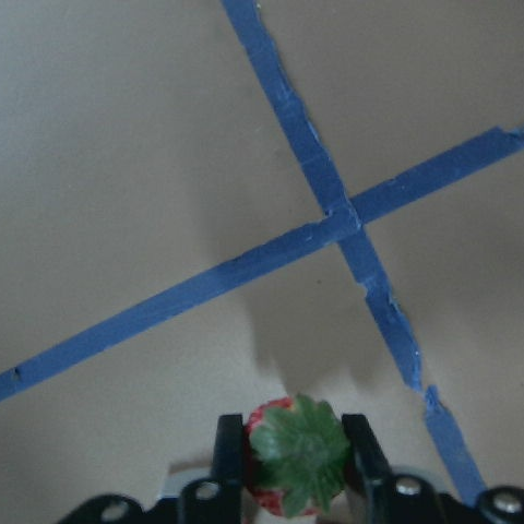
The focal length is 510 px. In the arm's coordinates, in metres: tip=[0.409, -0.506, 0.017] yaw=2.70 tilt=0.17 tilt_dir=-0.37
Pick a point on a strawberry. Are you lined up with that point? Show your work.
Strawberry: at (297, 447)
Spot straight below the gripper: (292, 446)
Error right in the image: about 0.004 m
Error up in the image: about 0.012 m
Image right, in the arm's axes = (cos(yaw), sin(yaw)) = (cos(2.70), sin(2.70)) = (-0.904, 0.427)
Image up, in the arm's axes = (-sin(yaw), cos(yaw)) = (-0.427, -0.904)
Move = error right * image right + error up * image up = 0.004 * (-0.904, 0.427) + 0.012 * (-0.427, -0.904) = (-0.009, -0.009) m
Target = tip + move = (0.409, -0.506) + (-0.009, -0.009) = (0.400, -0.515) m
Length of the move = sqrt((-0.009)^2 + (-0.009)^2) = 0.013 m
Lined up (within 0.02 m)? 0.013 < 0.02, so yes
